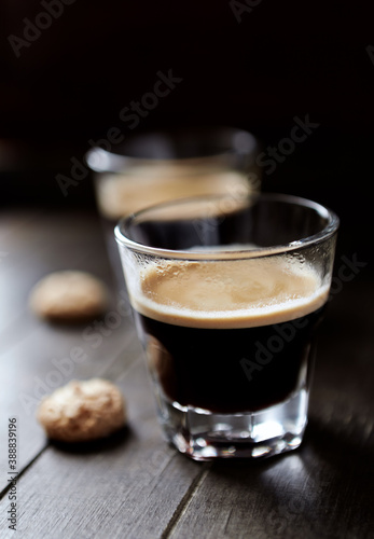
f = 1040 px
Estimate the distance between the camera and the crema foam layer at (x=229, y=291).
approx. 31.2cm
Judging from the image, how far is pixel (x=84, y=187) from the thick glass rim at (x=231, y=253)?
approx. 32.6cm
Give me the depth of the clear glass tumbler at (x=230, y=315).
approx. 31.1cm
Give me the depth of the thick glass rim at (x=231, y=253).
approx. 30.7cm
What distance separates the blurred glass of coffee at (x=170, y=173) from the round cracked cookie at (x=83, y=411)?
approx. 14.5cm
For this image, is the dark coffee liquid at (x=229, y=331) less than 20cm away from the camera?
no
From the crema foam layer at (x=229, y=291), how far is the dark coffee liquid at (x=229, y=331)?
approx. 1.2cm
Check whether the round cracked cookie at (x=83, y=411) lies at a greater depth than the blurred glass of coffee at (x=170, y=173).
no
